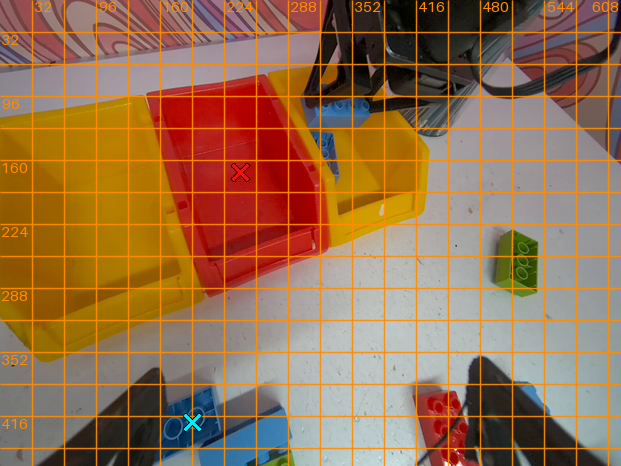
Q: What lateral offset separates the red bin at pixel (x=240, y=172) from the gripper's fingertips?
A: Maybe 0.060 m to the left.
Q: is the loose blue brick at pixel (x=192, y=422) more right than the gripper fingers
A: No.
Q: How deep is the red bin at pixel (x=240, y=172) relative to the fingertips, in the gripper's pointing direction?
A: 0.253 m along the approach axis.
